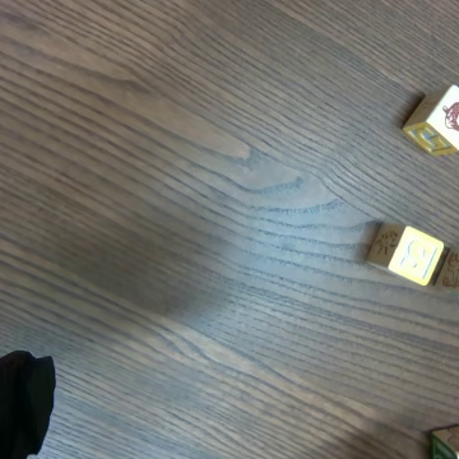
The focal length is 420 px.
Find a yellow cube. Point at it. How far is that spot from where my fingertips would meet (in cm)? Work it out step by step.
Where the fingertips would meet: at (238, 378), depth: about 9.5 cm
Yellow cube: at (407, 253), depth: about 26.1 cm
Forward = object depth - fingertip depth = 26.1 - 9.5 = 16.6 cm
Right of the fingertips: about 10.5 cm
Down from the fingertips: about -2.0 cm
Straight-line distance = sqrt(forward^2 + right^2 + down^2) = sqrt(16.6^2 + 10.5^2 + (-2.0)^2) = 19.7 cm
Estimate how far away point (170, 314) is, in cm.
26.8
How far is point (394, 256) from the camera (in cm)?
25.9
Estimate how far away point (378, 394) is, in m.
0.298
